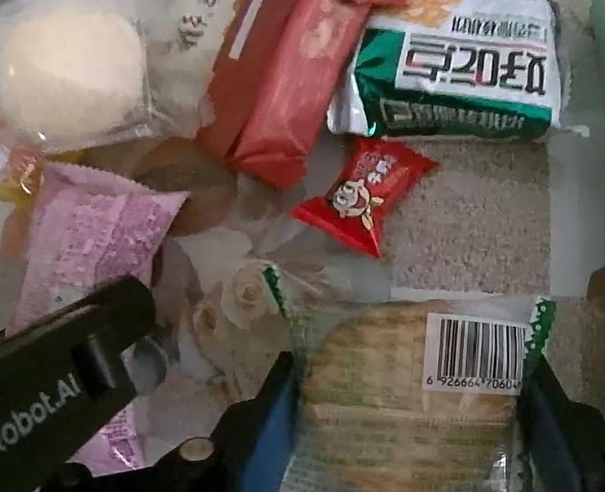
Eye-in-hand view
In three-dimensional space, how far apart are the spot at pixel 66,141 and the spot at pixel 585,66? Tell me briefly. 17.4 cm
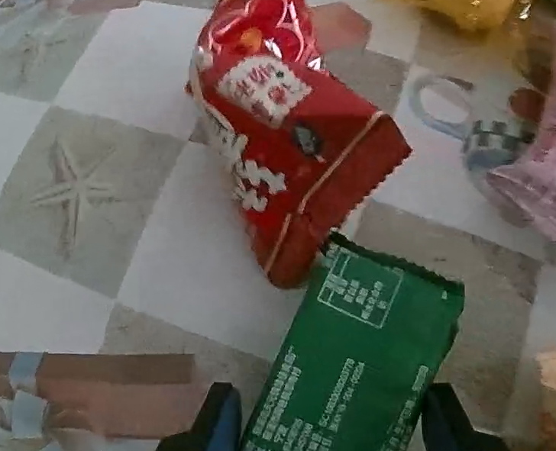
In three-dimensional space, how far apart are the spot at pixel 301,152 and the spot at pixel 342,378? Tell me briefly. 5.3 cm
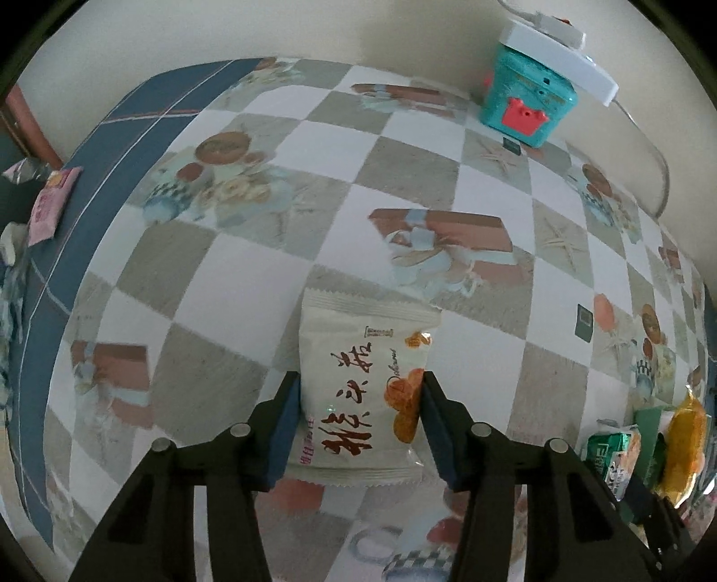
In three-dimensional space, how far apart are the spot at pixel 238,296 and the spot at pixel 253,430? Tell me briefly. 8.4 cm
